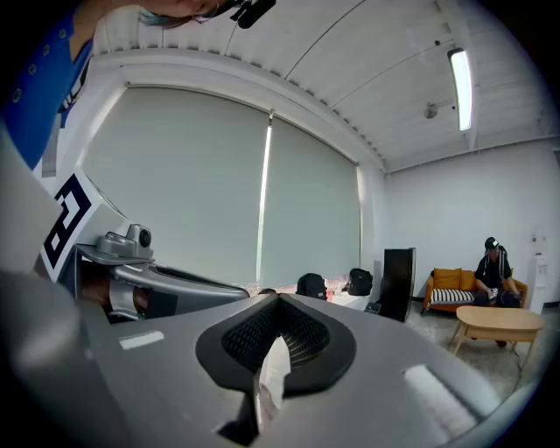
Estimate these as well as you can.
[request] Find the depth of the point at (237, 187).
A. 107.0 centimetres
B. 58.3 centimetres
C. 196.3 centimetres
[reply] A
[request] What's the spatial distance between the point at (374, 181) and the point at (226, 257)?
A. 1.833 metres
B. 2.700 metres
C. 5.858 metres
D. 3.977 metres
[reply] B
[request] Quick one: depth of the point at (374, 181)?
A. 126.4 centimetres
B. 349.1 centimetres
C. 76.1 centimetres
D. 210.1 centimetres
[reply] D
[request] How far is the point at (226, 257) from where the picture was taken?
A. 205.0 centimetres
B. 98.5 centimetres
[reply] B
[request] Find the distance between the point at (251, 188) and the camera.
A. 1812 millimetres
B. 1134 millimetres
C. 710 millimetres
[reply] B
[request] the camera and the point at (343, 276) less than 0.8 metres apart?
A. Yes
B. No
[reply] B
